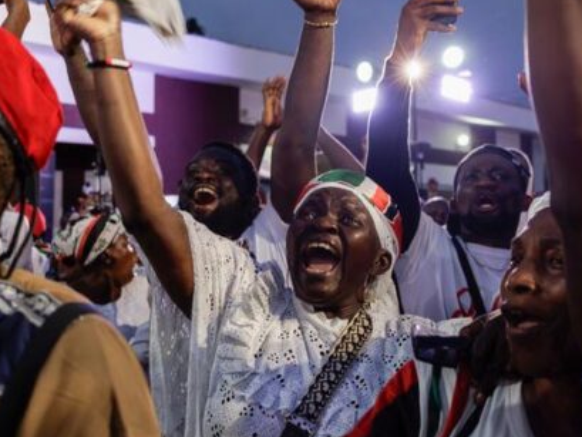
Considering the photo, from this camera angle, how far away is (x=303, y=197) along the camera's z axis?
10.6 feet

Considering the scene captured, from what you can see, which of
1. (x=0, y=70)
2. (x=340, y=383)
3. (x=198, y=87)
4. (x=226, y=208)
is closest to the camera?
(x=0, y=70)

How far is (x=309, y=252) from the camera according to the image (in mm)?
3038

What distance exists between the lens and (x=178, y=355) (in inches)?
120

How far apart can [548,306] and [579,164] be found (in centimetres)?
54

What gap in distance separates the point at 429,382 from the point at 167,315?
4.09ft

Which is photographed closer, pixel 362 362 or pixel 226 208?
pixel 362 362

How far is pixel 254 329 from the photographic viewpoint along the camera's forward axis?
2871 mm

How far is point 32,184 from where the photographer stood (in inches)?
64.7

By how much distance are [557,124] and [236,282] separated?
1673 mm

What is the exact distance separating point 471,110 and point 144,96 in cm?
1246

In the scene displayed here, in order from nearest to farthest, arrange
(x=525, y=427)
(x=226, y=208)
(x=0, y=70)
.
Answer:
(x=0, y=70) < (x=525, y=427) < (x=226, y=208)

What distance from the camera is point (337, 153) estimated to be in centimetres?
486

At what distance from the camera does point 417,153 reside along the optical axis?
15.0 meters

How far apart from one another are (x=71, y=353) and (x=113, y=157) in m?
1.18

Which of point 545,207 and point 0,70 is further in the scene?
point 545,207

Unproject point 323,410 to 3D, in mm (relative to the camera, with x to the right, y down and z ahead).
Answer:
(90, 546, 2629)

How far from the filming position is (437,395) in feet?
6.72

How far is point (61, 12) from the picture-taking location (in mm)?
2223

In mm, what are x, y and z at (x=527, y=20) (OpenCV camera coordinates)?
(374, -316, 1478)

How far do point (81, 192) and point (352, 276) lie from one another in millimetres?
16674

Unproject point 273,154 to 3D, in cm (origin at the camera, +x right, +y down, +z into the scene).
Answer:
(-7, -27, 386)

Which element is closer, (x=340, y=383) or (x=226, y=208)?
(x=340, y=383)
